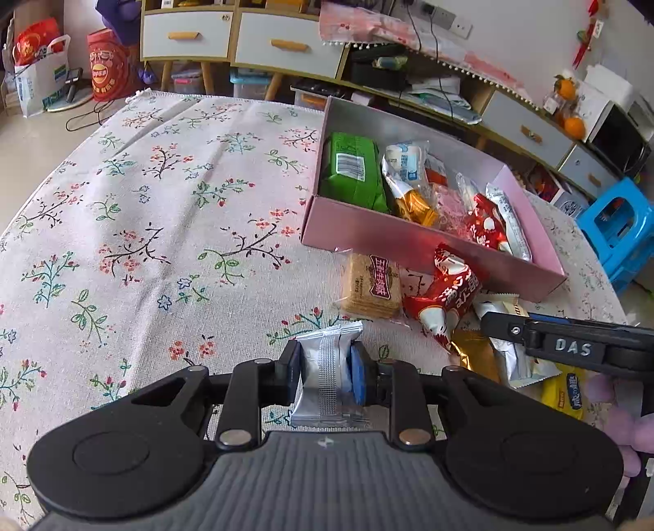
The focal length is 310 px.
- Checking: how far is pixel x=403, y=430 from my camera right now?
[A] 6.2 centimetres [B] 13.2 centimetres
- A
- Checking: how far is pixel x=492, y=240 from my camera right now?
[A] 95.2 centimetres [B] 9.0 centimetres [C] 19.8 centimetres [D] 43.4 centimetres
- C
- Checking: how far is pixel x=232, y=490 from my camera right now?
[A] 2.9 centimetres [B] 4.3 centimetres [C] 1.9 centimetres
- B
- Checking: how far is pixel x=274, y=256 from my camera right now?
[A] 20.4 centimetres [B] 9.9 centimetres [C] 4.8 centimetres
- A
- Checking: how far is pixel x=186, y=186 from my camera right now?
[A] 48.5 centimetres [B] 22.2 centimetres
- B
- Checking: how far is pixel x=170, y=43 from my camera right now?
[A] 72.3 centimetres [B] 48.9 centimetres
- A
